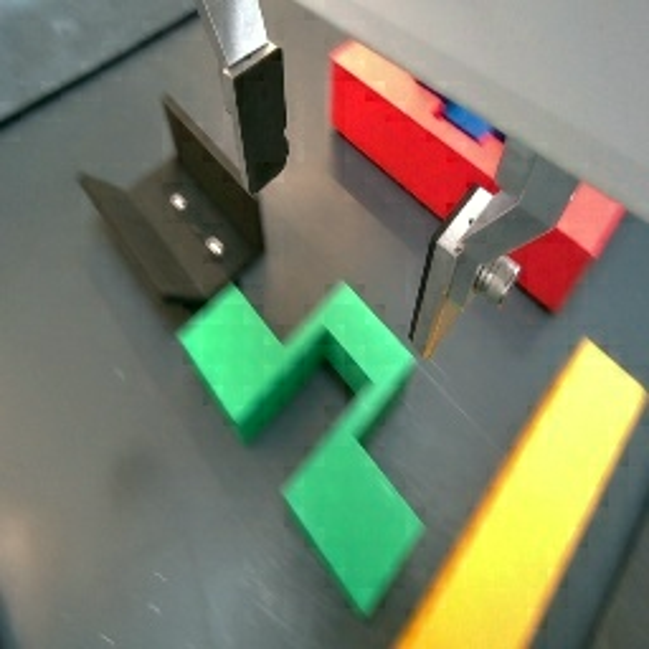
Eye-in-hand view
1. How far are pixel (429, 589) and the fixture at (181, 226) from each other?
About 26.2 cm.
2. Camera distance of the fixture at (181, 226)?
About 31.9 cm.
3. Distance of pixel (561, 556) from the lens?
About 19.1 cm.
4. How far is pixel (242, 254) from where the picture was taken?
About 30.7 cm.
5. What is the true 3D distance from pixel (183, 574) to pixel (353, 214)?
About 23.3 cm.
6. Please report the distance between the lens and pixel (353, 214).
About 33.3 cm.
